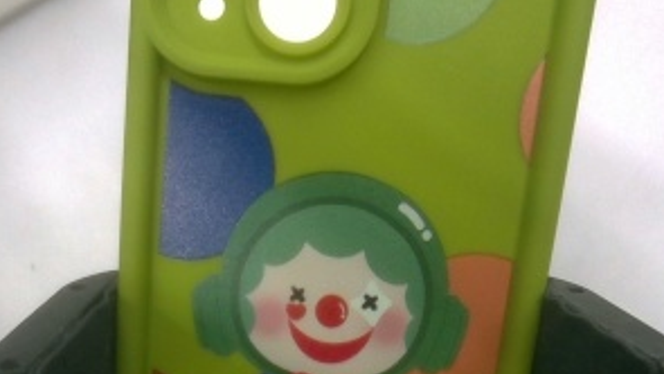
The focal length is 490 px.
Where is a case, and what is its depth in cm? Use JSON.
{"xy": [338, 161], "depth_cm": 7.6}
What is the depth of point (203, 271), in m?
0.079
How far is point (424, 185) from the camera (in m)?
0.076
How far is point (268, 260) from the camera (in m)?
0.078
